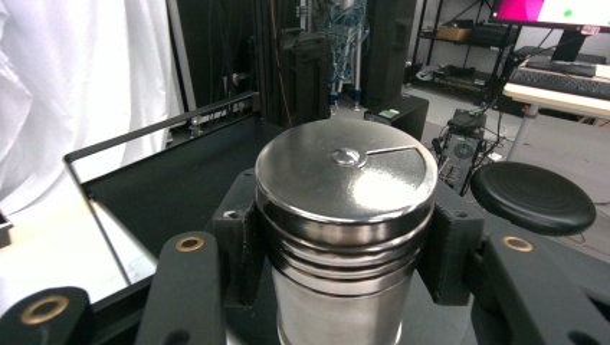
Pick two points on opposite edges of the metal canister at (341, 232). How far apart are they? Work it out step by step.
Real size: about 3.5 cm
Endpoints: (265, 232), (425, 232)
Size in pixels = 425 - 265 = 160 px
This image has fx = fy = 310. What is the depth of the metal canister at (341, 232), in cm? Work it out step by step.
Distance = focal length * real size / size in pixels = 310 * 3.5 / 160 = 6.8 cm
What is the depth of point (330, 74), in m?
2.13
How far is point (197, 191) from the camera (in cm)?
27.5
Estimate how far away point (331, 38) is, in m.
2.07
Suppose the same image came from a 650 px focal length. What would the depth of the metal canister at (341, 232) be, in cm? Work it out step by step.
Distance = focal length * real size / size in pixels = 650 * 3.5 / 160 = 14.2 cm
